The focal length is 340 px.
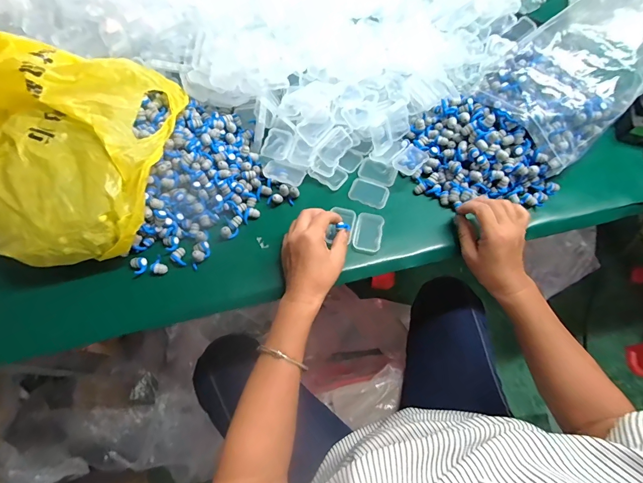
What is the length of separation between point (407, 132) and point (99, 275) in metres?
0.481

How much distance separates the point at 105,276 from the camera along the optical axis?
443 mm

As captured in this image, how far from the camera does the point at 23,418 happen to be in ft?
2.249

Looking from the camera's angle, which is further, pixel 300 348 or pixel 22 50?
pixel 22 50

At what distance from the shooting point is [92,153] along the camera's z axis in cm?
39.4

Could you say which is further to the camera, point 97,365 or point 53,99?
point 97,365

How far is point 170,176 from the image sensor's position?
442 mm

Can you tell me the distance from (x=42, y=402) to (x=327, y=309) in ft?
2.084

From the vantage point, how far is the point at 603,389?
0.379 metres

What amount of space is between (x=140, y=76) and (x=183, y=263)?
25.3 cm

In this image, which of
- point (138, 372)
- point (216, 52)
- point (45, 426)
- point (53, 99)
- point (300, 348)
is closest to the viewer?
point (300, 348)

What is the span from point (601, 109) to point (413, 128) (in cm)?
24.5

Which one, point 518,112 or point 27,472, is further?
point 27,472

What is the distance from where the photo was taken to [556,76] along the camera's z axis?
18.06 inches

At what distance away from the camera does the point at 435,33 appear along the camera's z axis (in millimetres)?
567

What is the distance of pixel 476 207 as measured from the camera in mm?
415

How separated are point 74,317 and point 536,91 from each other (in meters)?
0.683

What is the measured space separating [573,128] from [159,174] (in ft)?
1.846

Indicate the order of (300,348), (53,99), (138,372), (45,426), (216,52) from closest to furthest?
(300,348) < (53,99) < (216,52) < (45,426) < (138,372)

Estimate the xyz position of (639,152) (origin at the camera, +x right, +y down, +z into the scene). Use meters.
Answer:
(0.482, -0.135, 0.509)

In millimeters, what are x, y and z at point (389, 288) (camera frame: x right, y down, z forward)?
(244, 167, 1209)

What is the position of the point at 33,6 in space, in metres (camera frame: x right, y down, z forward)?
(-0.470, -0.384, 0.554)

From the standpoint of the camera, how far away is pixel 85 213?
382 millimetres
